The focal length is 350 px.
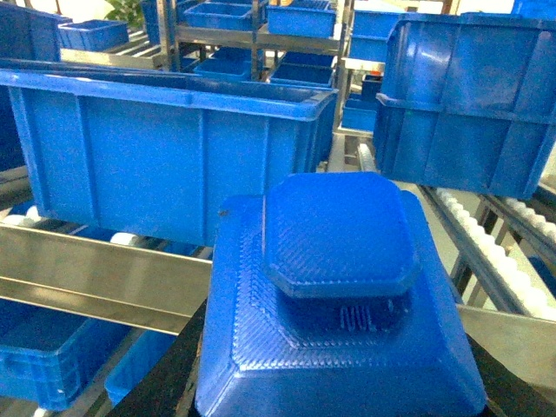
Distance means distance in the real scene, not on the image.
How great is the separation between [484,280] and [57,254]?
1.625 ft

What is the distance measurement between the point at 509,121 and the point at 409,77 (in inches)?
8.27

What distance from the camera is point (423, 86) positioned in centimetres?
69.5

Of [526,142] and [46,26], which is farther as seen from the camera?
[46,26]

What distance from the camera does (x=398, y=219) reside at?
0.065m

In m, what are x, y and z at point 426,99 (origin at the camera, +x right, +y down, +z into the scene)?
(0.280, -0.235, 0.701)

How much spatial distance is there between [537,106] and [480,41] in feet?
0.541

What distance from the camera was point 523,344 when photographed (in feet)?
1.036

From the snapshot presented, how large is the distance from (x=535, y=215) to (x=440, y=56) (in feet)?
1.133

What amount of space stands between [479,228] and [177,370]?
0.585 metres

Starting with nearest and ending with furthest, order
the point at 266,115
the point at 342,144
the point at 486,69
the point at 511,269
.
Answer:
1. the point at 266,115
2. the point at 511,269
3. the point at 486,69
4. the point at 342,144

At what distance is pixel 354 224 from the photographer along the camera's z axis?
0.064 metres

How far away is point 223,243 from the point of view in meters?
0.070

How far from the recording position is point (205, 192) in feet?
1.222

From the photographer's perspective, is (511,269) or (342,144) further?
(342,144)

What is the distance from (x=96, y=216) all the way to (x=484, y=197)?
745mm

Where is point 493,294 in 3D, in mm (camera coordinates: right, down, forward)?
(242, 92, 409)

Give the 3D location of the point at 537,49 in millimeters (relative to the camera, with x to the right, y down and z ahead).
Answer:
(448, -300, 624)

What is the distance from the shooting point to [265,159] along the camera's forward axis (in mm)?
347

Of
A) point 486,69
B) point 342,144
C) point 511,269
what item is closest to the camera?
point 511,269

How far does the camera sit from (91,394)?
2.617ft

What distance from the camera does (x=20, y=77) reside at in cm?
35.3
